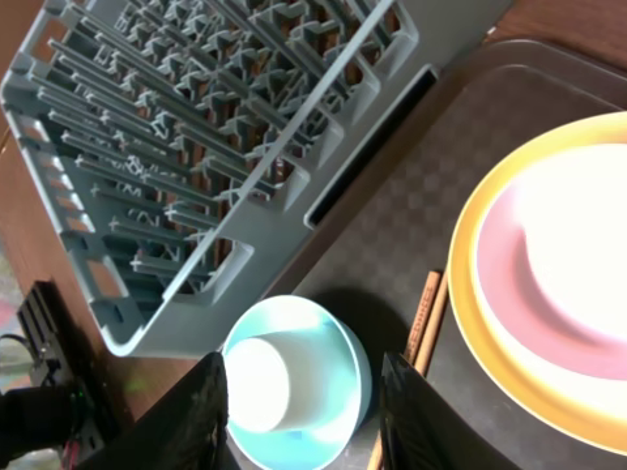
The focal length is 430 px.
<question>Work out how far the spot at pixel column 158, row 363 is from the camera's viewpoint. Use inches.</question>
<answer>17.3 inches, roughly.</answer>
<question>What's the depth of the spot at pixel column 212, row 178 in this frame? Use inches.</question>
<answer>The spot at pixel column 212, row 178 sits about 16.7 inches away.</answer>
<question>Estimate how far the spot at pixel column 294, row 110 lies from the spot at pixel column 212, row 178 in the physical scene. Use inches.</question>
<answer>Close to 4.3 inches.</answer>
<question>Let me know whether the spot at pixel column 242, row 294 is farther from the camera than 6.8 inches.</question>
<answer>Yes.</answer>
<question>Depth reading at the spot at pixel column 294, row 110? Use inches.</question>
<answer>I'd say 15.3 inches.</answer>
